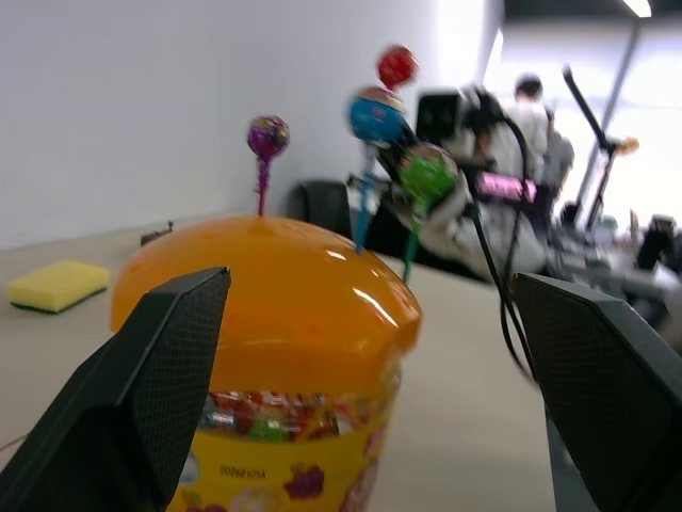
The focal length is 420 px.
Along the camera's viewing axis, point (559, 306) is 82 millimeters out.
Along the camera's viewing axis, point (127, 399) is 56 millimeters out.
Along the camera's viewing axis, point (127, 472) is 61 millimeters out.
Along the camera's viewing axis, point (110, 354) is 62 millimeters out.
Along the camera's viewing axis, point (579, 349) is 74 millimeters out.
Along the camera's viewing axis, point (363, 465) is 197 millimeters out.
